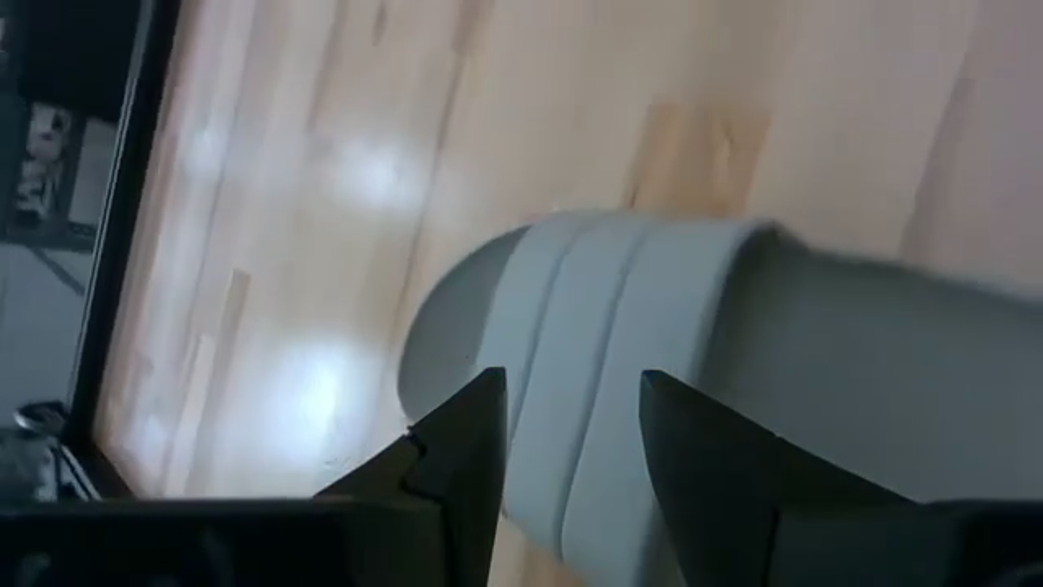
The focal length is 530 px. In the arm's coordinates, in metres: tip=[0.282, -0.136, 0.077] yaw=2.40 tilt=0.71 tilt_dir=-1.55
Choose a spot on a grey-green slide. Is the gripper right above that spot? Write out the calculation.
Grey-green slide: pixel (631, 326)
Where the gripper would land: (606, 388)
Gap right in the image ≈ 0.006 m
Gap up in the image ≈ 0.015 m
Image right, in the arm's axes = (cos(yaw), sin(yaw)) = (cos(2.40), sin(2.40)) = (-0.737, 0.675)
Image up, in the arm's axes = (-sin(yaw), cos(yaw)) = (-0.675, -0.737)
Move = gap right × image right + gap up × image up = 0.006 × (-0.737, 0.675) + 0.015 × (-0.675, -0.737) = (-0.015, -0.007) m
Target = tip + move = (0.282, -0.136) + (-0.015, -0.007) = (0.267, -0.143) m
Distance to move = √((-0.015)² + (-0.007)²) = 0.017 m
Lined up (within 0.02 m)? 0.017 < 0.02, so yes
